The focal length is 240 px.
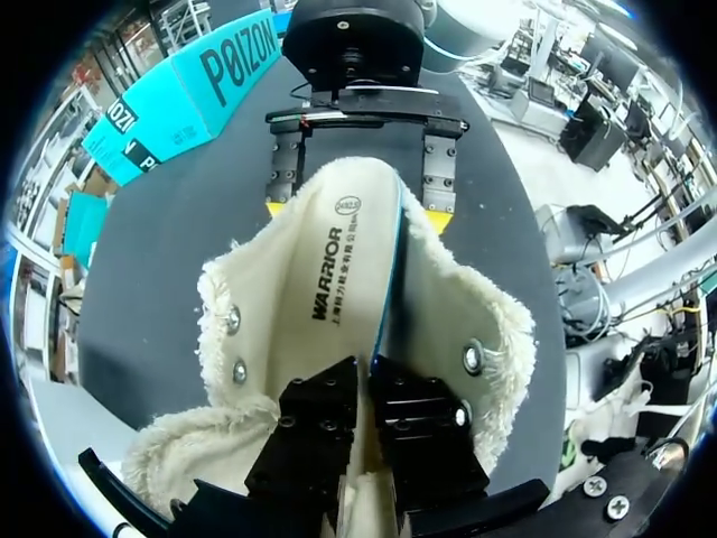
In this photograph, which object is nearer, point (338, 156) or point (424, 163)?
point (424, 163)

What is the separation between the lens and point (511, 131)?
127.7 centimetres

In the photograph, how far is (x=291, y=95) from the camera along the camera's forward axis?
261 millimetres

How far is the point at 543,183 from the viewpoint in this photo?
111.5 cm

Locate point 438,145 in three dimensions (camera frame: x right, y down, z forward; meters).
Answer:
(0.049, -0.087, 0.136)

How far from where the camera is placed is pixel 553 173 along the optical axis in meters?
1.154

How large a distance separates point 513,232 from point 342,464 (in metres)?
0.212

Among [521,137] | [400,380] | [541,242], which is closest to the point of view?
[400,380]

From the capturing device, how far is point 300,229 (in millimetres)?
128

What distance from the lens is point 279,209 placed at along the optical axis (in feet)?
0.507

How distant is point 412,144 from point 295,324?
0.207m

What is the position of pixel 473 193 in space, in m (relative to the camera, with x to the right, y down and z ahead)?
(0.100, -0.076, 0.194)

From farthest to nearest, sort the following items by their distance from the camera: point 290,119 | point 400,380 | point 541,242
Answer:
point 541,242 → point 290,119 → point 400,380

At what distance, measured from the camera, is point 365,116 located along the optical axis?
13.2 cm

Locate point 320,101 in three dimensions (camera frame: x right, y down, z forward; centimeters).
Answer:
(-3.1, -12.4, 13.3)

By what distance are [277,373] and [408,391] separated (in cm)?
7.3

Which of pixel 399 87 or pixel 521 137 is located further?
pixel 521 137

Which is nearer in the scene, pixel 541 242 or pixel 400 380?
pixel 400 380

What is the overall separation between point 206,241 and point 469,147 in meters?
0.288

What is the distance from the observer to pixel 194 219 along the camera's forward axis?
7.74 inches

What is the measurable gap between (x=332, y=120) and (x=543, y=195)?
1.507m

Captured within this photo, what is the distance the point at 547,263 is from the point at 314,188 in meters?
0.205

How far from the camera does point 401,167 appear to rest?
203 mm
